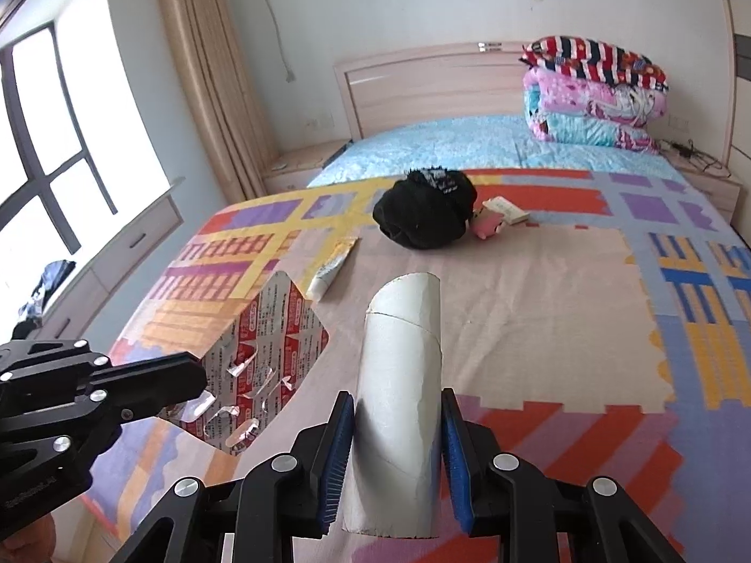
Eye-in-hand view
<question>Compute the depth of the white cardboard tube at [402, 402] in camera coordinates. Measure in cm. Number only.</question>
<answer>10.3</answer>
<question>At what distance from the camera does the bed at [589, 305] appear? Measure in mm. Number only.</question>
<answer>221</answer>
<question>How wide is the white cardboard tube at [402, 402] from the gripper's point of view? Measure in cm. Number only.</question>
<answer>3.0</answer>
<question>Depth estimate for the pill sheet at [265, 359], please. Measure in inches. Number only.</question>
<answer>5.9</answer>
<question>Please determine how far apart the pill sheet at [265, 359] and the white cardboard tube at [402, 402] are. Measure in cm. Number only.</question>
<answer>8.0</answer>
